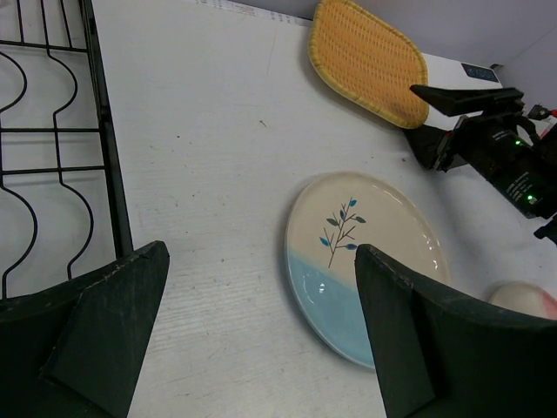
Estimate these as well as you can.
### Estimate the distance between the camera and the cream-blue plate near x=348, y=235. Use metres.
roughly 0.357 m

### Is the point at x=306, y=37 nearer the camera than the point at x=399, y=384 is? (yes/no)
no

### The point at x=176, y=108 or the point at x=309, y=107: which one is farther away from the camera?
the point at x=309, y=107

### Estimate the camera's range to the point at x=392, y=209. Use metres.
roughly 0.399 m

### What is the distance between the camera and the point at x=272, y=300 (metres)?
roughly 0.301 m

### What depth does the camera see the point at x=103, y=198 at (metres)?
roughly 0.274 m

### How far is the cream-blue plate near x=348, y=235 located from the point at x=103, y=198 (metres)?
roughly 0.234 m

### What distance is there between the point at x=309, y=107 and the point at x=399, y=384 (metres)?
roughly 0.368 m

